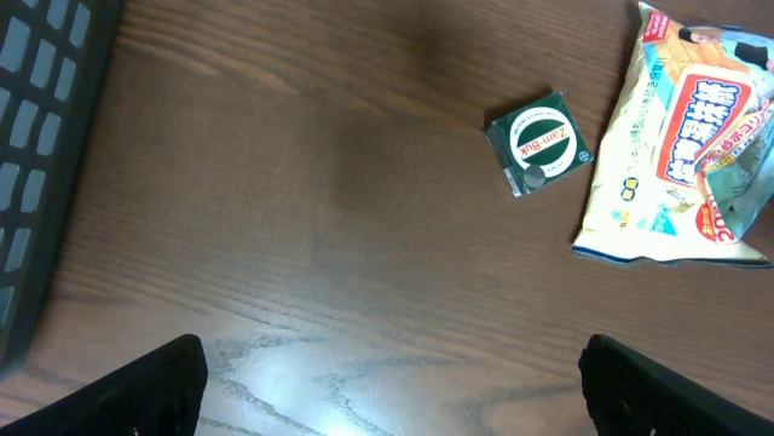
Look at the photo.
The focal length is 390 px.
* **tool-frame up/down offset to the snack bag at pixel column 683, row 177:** down 3 cm
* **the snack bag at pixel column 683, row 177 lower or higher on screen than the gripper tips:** higher
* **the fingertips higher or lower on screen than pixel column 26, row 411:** higher
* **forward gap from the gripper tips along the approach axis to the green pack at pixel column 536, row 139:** 23 cm
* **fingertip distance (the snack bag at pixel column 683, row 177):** 31 cm
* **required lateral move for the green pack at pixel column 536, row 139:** right
